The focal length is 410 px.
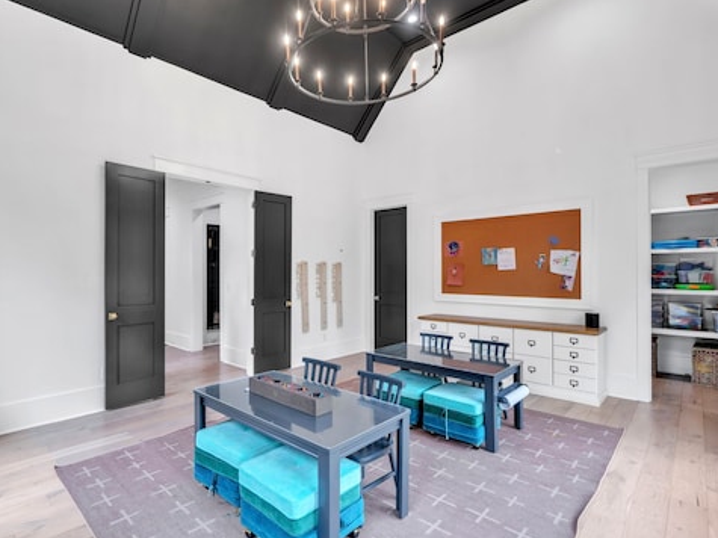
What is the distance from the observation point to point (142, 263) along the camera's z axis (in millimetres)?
3915

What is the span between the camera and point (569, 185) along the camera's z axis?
492cm

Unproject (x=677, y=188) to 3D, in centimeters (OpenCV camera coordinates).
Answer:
(380, -99, 540)

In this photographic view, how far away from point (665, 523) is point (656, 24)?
450cm

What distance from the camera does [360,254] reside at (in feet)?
22.2

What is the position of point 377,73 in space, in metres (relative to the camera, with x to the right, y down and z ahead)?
(0.23, -2.95, 6.10)

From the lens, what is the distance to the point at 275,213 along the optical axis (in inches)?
211

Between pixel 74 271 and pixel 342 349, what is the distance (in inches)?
155

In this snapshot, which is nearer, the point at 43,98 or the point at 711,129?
the point at 43,98

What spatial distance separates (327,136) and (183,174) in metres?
2.54

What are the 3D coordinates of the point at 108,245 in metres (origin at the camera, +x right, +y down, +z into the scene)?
(-2.44, -0.23, 3.65)

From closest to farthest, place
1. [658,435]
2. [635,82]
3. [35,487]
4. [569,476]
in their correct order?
[35,487], [569,476], [658,435], [635,82]

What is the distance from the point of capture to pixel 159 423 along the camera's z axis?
3.44 metres

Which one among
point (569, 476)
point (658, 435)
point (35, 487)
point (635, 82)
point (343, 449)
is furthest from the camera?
point (635, 82)

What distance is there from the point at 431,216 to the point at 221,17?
12.0 ft

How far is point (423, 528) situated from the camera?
2240 mm

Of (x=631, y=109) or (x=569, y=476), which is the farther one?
(x=631, y=109)

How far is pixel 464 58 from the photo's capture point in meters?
5.61

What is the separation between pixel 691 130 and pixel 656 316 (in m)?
2.22

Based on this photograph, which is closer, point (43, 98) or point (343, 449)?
point (343, 449)

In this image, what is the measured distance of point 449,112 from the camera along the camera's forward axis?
5.75 metres

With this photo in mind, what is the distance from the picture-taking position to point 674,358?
5574 mm

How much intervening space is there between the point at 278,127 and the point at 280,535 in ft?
15.8
